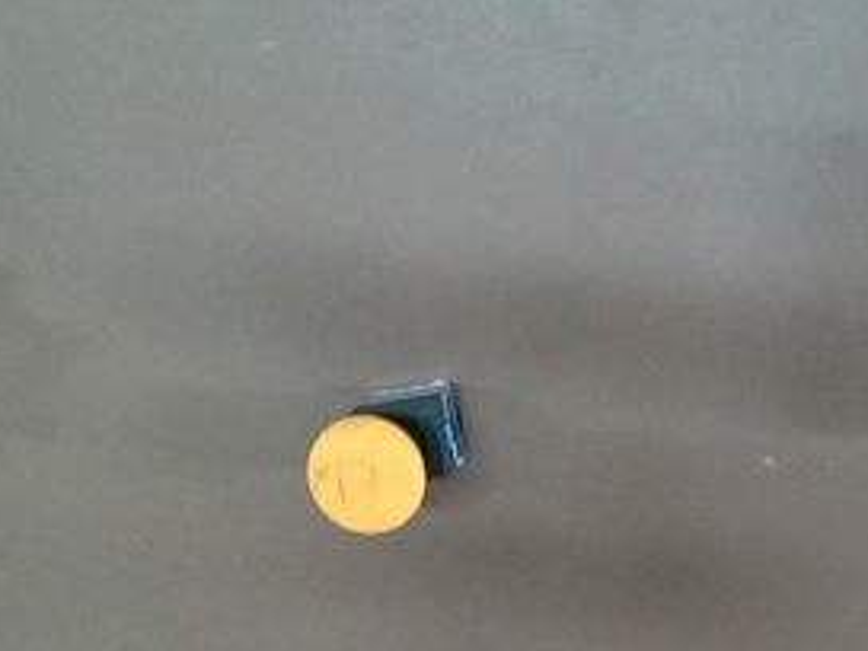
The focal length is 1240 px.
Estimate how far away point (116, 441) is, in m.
0.481
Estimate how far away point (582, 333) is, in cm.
46.3
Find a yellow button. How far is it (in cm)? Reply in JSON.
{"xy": [365, 467], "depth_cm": 39.8}
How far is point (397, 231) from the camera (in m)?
0.455
